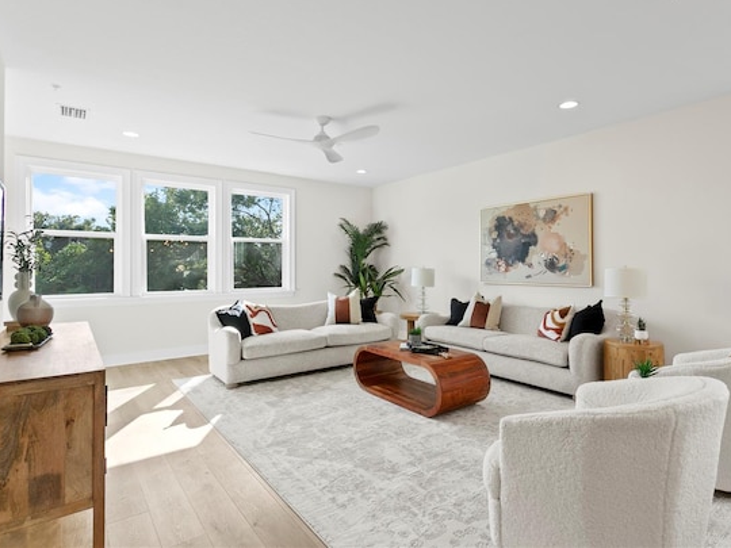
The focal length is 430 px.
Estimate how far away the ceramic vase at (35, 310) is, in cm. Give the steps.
Endpoints: (17, 311), (53, 311)
Real size ≈ 22.8 cm
Size in pixels = 53 − 17 = 36 px
Depth = focal length × real size / size in pixels = 430 × 22.8 / 36 = 272.3 cm
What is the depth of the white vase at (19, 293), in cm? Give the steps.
Endpoints: (26, 271), (12, 319)
Real size ≈ 31.5 cm
Size in pixels = √((26 − 12)² + (319 − 271)²) = 50 px
Depth = focal length × real size / size in pixels = 430 × 31.5 / 50 = 270.9 cm
